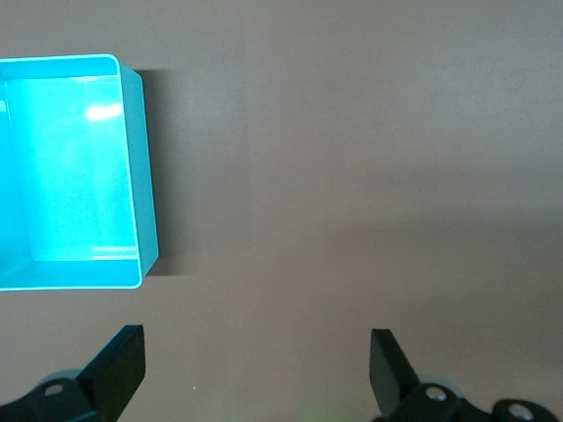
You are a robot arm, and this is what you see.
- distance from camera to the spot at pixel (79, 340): 68 cm
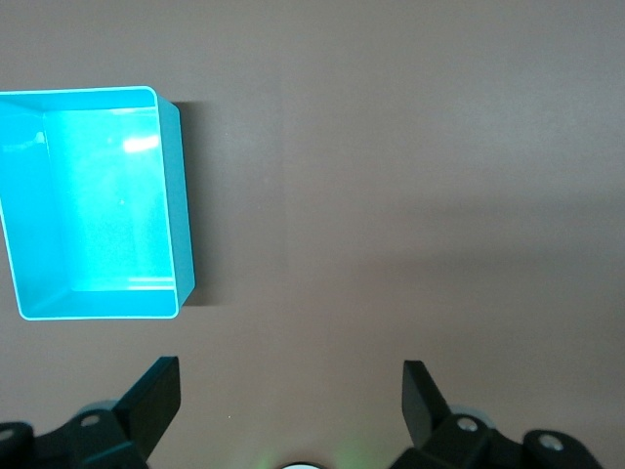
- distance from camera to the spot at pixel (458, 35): 55 cm
